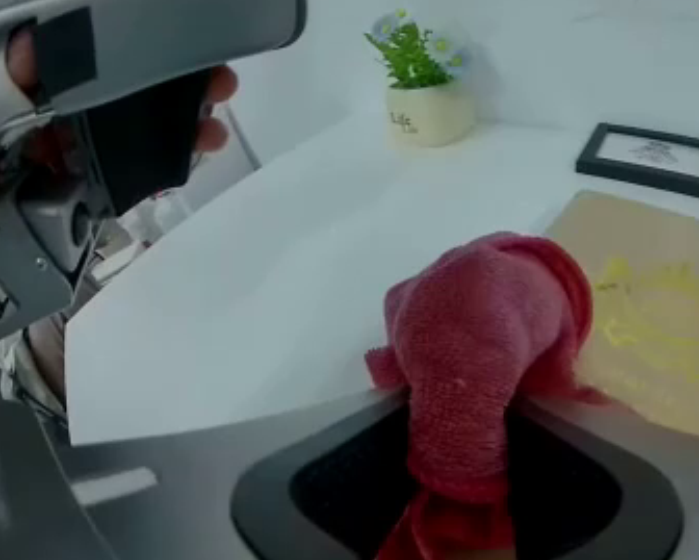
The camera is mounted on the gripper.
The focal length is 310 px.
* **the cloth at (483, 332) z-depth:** 8 cm
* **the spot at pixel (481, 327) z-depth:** 8 cm
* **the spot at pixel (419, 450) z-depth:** 9 cm
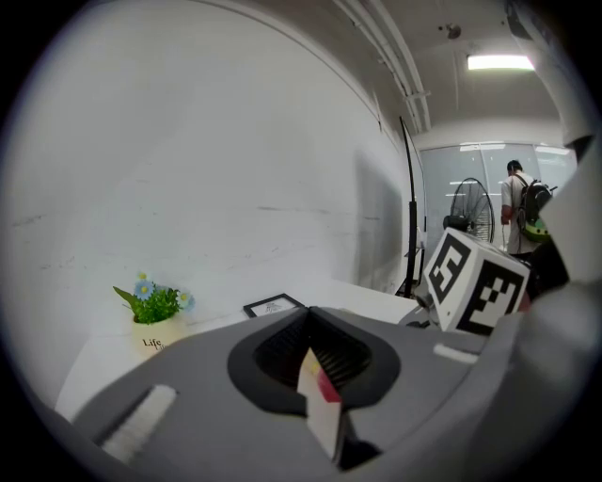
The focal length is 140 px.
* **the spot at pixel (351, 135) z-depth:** 73 cm
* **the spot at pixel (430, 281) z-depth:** 12 cm
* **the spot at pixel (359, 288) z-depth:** 53 cm
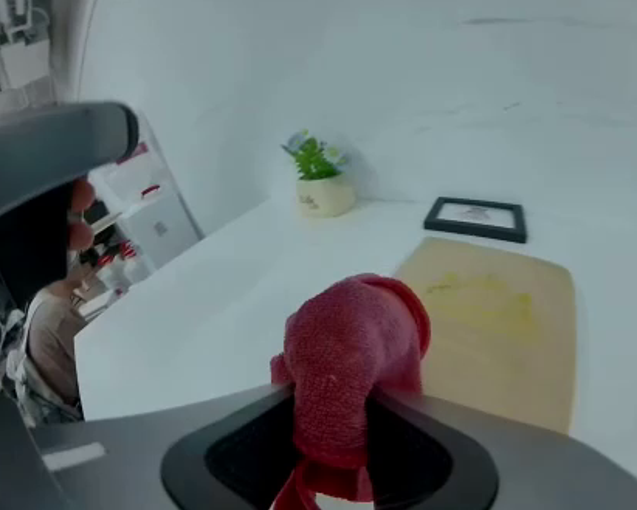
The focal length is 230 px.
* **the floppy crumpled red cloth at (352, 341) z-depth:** 9 cm
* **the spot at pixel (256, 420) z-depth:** 7 cm
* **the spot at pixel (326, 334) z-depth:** 9 cm
